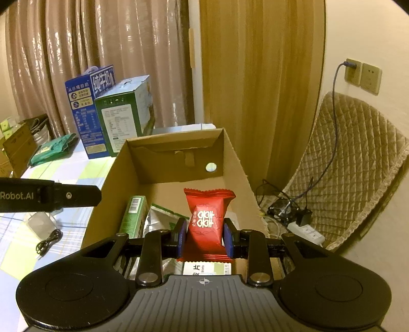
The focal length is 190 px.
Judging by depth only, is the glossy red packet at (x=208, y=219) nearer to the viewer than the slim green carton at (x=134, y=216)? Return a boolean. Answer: true
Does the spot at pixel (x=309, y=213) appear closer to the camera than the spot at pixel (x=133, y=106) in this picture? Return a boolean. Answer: false
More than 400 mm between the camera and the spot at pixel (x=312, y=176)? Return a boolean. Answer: true
